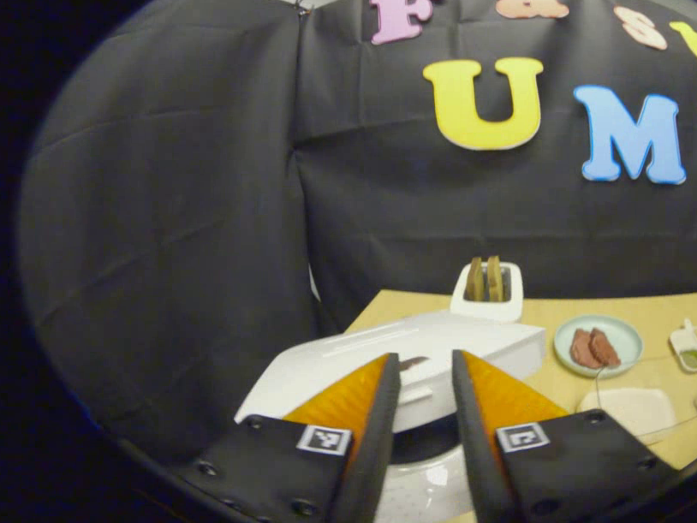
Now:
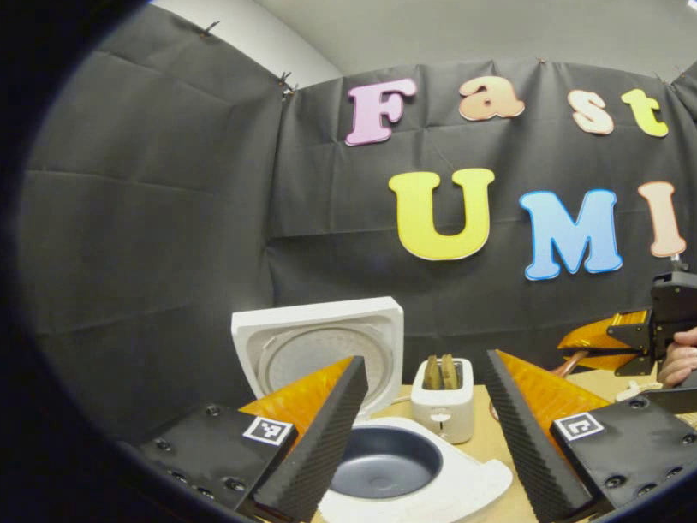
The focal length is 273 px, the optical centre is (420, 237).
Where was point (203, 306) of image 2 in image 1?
[227, 221]
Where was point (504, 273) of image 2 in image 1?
[558, 170]
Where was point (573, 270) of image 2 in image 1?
[634, 174]
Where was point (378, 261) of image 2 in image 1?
[415, 153]
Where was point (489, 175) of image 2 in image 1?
[537, 65]
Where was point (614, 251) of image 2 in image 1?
[678, 162]
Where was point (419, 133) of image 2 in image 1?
[454, 28]
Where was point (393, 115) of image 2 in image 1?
[422, 15]
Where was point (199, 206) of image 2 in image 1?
[216, 125]
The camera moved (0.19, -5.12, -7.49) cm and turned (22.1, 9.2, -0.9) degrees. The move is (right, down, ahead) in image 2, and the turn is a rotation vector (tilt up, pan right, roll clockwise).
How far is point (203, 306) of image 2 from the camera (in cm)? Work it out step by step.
Match in image 1: (227, 221)
Lens distortion: too large to triangulate
Estimated depth ≈ 61.2 cm
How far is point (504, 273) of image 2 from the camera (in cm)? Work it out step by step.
Match in image 1: (558, 170)
Lens distortion: too large to triangulate
Estimated depth ≈ 82.7 cm
